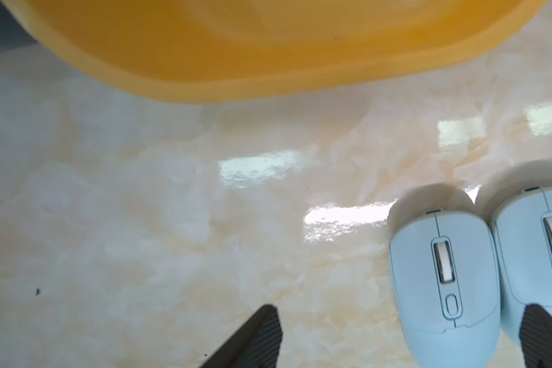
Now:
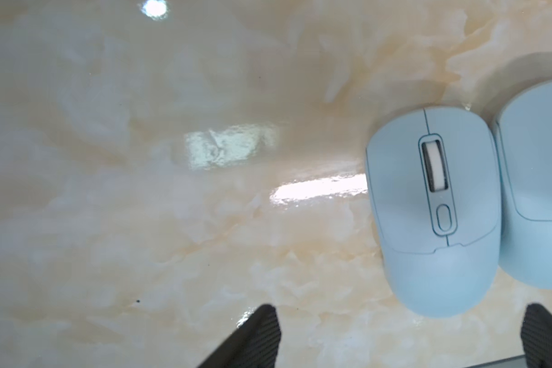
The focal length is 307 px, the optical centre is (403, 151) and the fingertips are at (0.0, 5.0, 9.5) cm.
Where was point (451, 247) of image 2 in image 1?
[457, 327]
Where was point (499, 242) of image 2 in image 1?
[499, 317]
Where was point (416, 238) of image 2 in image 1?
[429, 320]
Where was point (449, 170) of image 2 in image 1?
[456, 265]
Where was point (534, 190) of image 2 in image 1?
[525, 281]
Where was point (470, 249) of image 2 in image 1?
[474, 328]
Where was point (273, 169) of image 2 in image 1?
[315, 253]
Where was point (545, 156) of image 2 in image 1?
[534, 255]
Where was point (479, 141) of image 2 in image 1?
[480, 240]
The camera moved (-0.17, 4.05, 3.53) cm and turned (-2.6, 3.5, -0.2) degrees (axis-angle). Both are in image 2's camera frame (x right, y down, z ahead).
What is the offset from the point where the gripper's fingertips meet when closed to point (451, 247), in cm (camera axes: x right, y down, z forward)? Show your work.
In image 1: (457, 327)
Lens distortion: small, but non-square pixels can throw off triangulation
Depth ≈ 13.0 cm
Right of the camera ≈ 2.0 cm
Down from the camera ≈ 3.8 cm
From the fingertips = (right, down, depth) - fingertips = (2.0, 3.8, 13.0) - (0.0, 5.0, 9.5) = (2.0, -1.2, 3.5) cm
Between the fingers? no
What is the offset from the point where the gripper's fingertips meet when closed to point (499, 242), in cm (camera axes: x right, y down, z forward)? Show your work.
In image 1: (499, 317)
Lens distortion: small, but non-square pixels can throw off triangulation
Depth ≈ 14.2 cm
Right of the camera ≈ 4.4 cm
Down from the camera ≈ 4.0 cm
From the fingertips = (right, down, depth) - fingertips = (4.4, 4.0, 14.2) - (0.0, 5.0, 9.5) = (4.4, -1.0, 4.7) cm
Between the fingers? no
